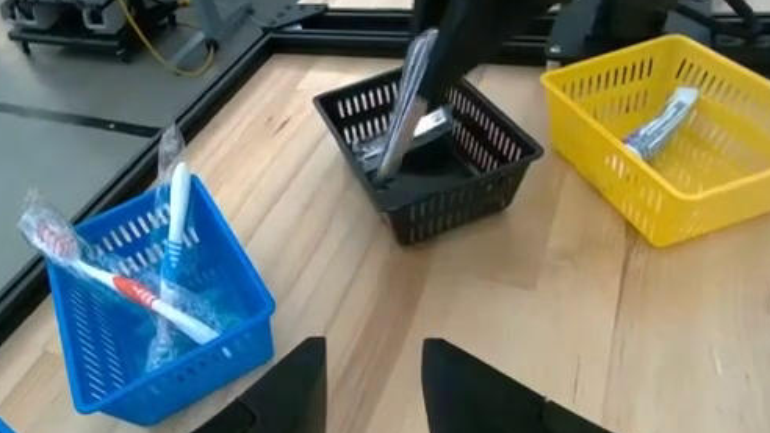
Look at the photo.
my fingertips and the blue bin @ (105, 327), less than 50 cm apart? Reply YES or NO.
YES.

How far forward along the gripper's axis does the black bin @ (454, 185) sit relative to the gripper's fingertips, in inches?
8.8 in.

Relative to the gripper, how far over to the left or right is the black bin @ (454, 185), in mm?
Right by 67 mm.

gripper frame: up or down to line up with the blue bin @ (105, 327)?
Down.

